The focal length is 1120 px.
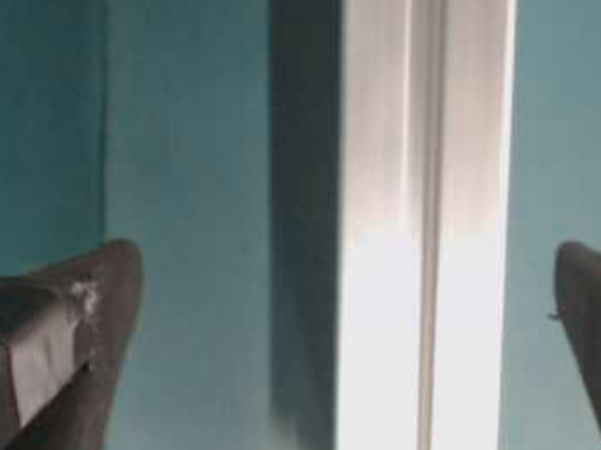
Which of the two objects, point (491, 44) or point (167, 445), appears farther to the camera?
point (167, 445)

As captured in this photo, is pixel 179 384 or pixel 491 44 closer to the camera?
pixel 491 44

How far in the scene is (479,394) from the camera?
195 mm

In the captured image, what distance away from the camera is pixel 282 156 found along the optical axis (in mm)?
239

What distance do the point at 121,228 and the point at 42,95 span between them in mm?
33

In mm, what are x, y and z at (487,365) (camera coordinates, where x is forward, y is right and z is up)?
(193, 33, -24)

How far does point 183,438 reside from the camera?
255 millimetres

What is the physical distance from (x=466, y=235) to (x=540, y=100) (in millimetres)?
61

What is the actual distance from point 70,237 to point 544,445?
11.6cm

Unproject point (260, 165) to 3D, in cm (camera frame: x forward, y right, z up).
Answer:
(24.0, -0.9, 1.3)

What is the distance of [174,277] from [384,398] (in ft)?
0.220

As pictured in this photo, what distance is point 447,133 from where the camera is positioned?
0.184 meters

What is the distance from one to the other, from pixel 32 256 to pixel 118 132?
0.034 metres

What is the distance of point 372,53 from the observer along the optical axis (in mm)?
185

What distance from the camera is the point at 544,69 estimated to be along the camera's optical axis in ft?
0.773

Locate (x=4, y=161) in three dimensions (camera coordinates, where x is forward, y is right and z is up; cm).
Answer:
(24.4, -6.4, 1.4)

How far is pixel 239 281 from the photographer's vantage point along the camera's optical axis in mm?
245

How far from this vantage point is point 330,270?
0.796ft

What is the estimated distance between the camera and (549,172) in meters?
0.240

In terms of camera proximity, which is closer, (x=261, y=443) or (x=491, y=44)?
(x=491, y=44)

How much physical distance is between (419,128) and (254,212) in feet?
0.212
